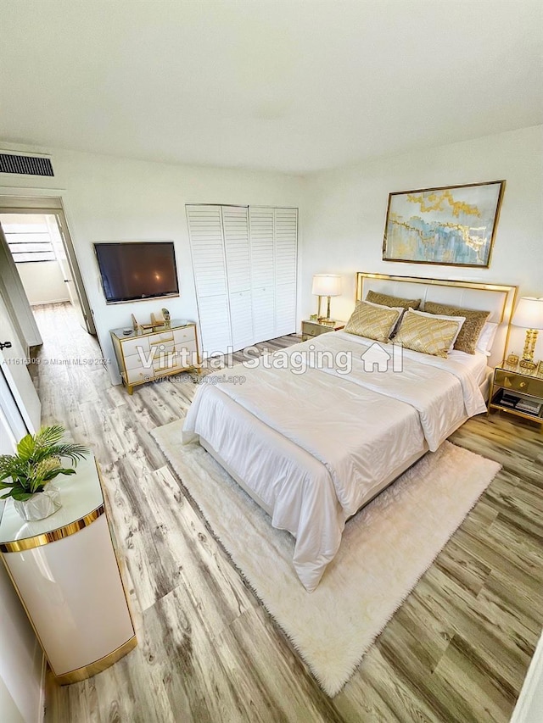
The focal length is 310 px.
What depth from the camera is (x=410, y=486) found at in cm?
223

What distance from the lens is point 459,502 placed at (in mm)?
2092

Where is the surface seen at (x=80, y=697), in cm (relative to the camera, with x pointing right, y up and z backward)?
(-79, -138, -126)

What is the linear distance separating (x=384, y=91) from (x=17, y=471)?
2.65 meters

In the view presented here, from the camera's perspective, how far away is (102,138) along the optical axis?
2.58m

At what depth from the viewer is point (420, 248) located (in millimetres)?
3395

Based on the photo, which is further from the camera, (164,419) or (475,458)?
(164,419)

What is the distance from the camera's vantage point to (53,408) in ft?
11.0

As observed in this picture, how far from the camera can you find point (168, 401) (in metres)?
3.48

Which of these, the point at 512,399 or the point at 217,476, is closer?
the point at 217,476

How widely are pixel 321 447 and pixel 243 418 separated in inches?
23.1

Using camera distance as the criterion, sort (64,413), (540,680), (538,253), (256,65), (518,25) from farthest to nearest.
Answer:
1. (64,413)
2. (538,253)
3. (256,65)
4. (518,25)
5. (540,680)

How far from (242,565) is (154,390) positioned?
2.49 meters

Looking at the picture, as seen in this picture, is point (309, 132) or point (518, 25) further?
point (309, 132)

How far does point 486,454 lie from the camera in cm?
254

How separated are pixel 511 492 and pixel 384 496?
900 mm

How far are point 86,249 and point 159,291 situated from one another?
877 millimetres

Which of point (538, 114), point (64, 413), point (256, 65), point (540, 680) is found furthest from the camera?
point (64, 413)

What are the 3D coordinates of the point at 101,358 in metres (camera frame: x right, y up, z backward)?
(-2.56, 0.05, -4.61)

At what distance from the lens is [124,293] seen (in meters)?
3.61

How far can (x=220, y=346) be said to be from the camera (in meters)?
4.61

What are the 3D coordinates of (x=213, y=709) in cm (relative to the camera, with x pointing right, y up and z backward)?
(-23, -138, -122)

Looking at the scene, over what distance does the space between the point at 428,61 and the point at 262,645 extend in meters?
2.91
